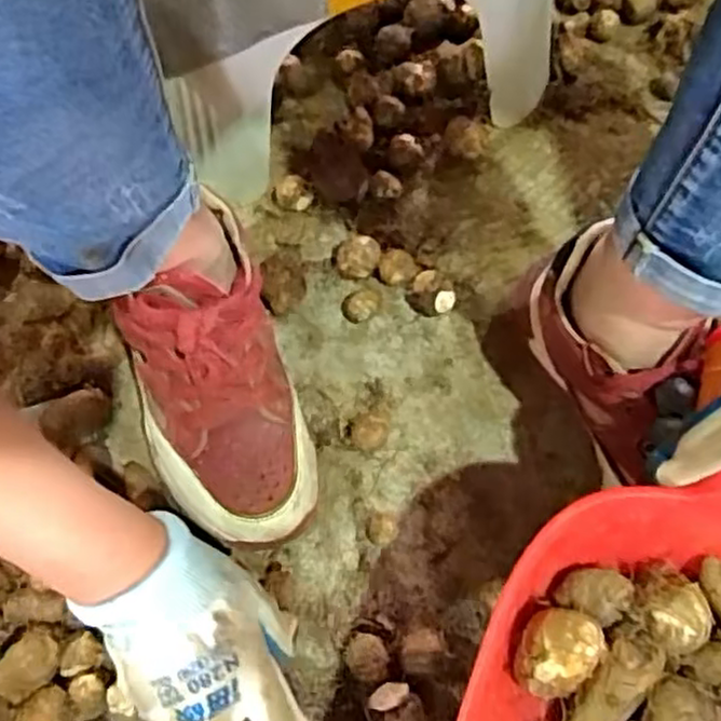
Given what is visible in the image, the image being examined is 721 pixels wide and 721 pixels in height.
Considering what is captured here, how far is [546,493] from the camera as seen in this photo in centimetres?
48.7

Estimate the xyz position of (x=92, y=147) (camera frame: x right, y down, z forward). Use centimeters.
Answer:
(-8.8, -6.9, 24.6)

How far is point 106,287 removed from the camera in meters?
0.346

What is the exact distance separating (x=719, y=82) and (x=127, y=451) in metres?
0.398

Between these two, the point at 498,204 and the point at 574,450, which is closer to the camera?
the point at 574,450

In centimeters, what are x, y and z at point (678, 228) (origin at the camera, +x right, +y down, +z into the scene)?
(12.9, -5.3, 32.1)

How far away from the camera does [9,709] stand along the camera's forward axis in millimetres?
412

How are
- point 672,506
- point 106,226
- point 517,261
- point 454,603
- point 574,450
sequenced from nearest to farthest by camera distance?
1. point 106,226
2. point 672,506
3. point 454,603
4. point 574,450
5. point 517,261

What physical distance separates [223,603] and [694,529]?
0.758 feet

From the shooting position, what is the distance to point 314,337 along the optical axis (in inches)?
21.18

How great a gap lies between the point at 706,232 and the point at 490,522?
0.773 feet

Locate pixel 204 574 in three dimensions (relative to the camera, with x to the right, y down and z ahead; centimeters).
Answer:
(-7.7, 10.5, 35.7)

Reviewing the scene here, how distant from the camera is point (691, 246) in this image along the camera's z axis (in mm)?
328

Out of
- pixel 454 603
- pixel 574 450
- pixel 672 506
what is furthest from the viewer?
pixel 574 450

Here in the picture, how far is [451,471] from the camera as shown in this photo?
19.36 inches

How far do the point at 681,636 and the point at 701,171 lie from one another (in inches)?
8.02

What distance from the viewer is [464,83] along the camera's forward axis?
2.067 feet

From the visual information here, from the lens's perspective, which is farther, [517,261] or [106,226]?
[517,261]

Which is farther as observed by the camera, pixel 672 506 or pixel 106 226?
pixel 672 506

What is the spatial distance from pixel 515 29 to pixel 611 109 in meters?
0.125

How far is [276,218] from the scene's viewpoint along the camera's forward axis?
58.3 centimetres

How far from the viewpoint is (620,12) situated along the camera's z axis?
65.4cm

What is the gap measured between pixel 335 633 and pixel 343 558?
0.046 meters
